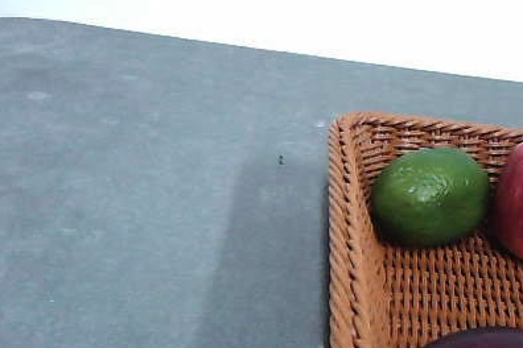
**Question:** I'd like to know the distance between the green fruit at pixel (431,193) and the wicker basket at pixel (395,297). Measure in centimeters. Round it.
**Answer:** Around 6 cm.

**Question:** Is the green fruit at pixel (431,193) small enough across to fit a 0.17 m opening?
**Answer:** yes

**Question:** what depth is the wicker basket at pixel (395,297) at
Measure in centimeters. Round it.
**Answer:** Depth: 32 cm.

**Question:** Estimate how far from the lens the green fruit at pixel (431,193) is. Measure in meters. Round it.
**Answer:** I'd estimate 0.34 m.

